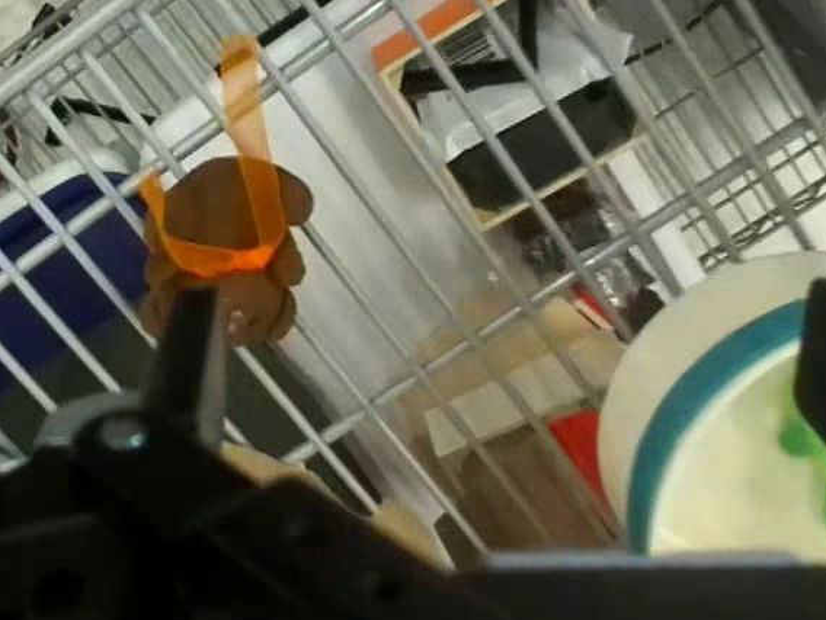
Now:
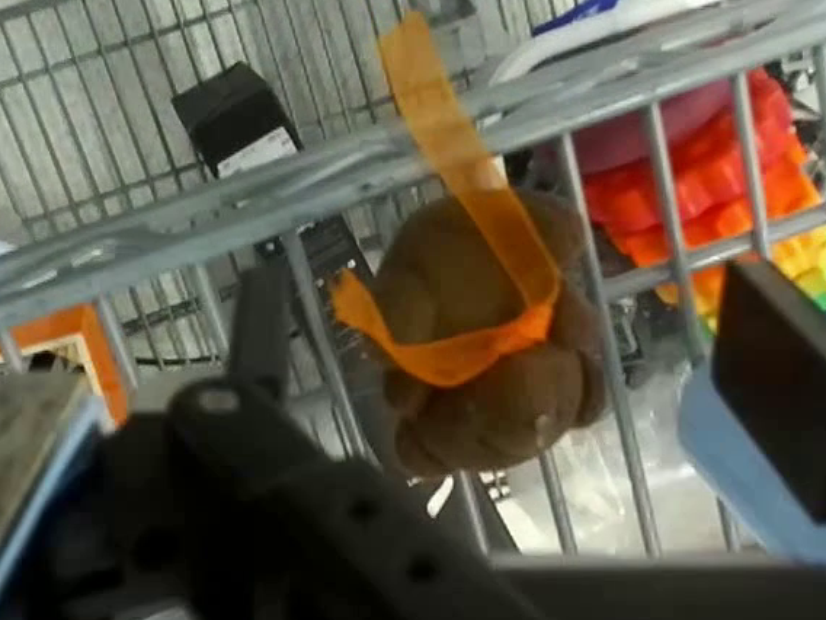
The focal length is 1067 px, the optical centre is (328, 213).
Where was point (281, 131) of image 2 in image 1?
out of view
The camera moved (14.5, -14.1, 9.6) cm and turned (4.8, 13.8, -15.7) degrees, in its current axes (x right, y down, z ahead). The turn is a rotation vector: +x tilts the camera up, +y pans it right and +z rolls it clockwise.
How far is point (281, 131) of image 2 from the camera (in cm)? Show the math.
In image 1: out of view, so can't triangulate
Estimated depth ≈ 68.9 cm
